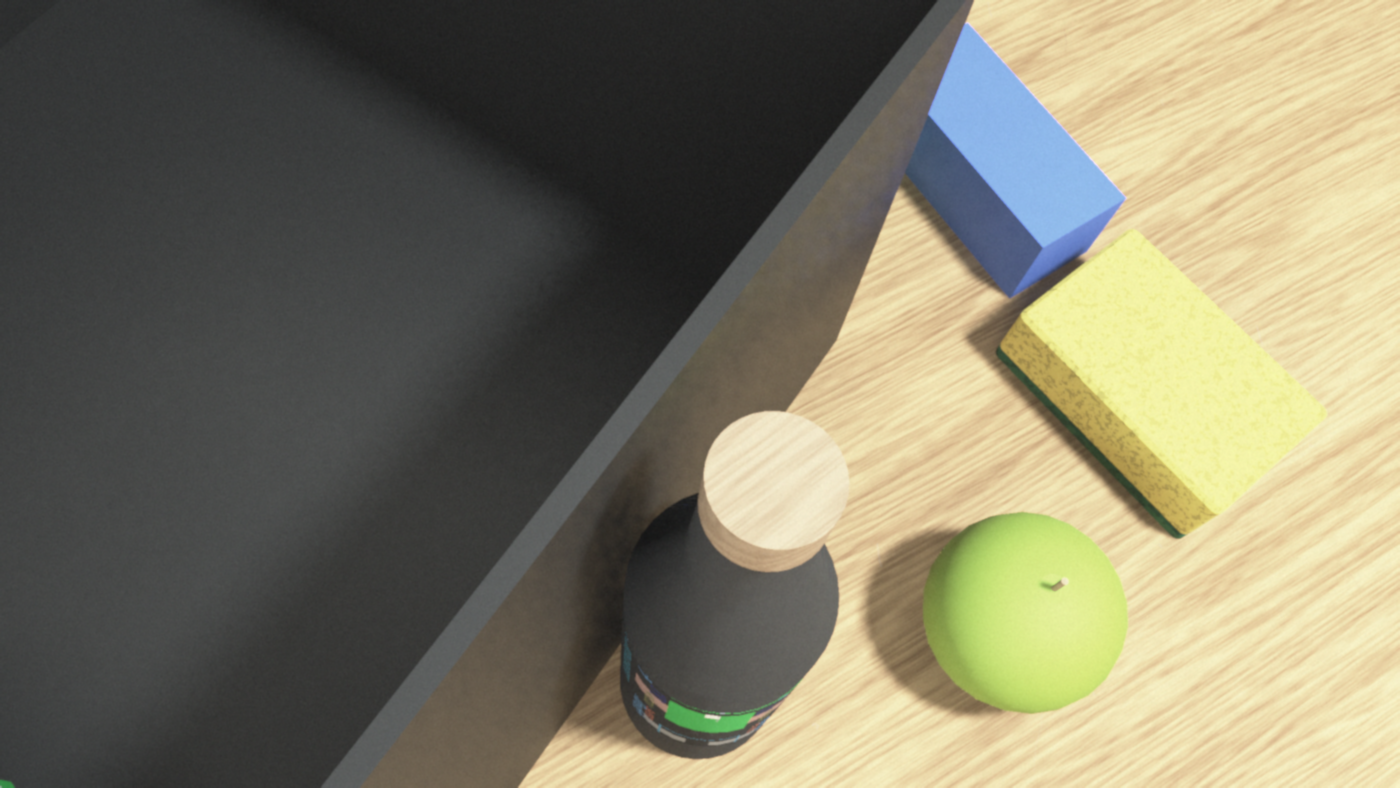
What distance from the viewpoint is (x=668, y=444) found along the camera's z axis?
298 mm

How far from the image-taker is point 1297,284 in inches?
21.35

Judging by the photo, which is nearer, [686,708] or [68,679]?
[686,708]

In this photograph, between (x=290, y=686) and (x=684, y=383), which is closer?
(x=684, y=383)

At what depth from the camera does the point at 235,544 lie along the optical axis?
455mm

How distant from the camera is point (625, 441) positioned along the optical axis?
25.2 cm

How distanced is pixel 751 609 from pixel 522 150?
1.046 ft

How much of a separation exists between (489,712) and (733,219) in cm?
24.4

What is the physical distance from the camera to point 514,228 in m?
0.521

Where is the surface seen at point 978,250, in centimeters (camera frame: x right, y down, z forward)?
(12.6, -6.5, 53.0)

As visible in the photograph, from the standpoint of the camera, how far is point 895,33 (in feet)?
1.112

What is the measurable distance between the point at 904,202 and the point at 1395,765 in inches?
12.07

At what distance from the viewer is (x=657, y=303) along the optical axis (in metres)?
0.511

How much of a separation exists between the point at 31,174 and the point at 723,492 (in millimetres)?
424

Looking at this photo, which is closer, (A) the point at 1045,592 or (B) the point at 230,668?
(A) the point at 1045,592

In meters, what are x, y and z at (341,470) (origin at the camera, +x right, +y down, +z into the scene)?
(-0.144, 0.031, 0.470)

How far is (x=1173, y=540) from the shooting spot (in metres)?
0.487

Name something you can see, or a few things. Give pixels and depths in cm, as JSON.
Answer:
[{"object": "block", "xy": [1007, 172], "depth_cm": 50.1}, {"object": "bottle", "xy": [734, 588], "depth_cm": 26.5}]
